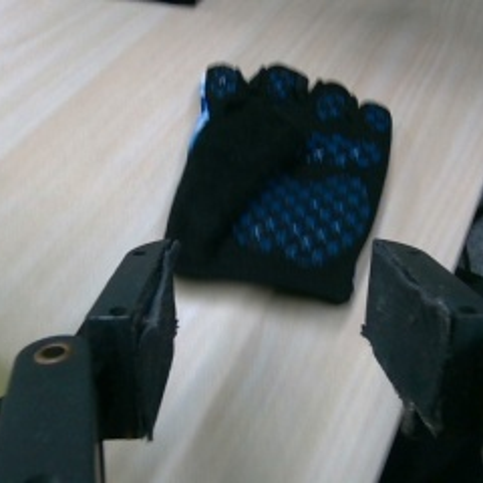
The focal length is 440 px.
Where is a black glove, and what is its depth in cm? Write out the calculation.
Pixel: (284, 192)
Edges: (187, 159), (376, 207)
Size in pixels = √((376 - 187)² + (207 - 159)²) = 195 px
Real size ≈ 7.8 cm
Depth = focal length · real size / size in pixels = 440 · 7.8 / 195 = 17.6 cm
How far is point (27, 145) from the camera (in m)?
0.198
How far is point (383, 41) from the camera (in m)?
0.238
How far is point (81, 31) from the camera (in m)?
0.244
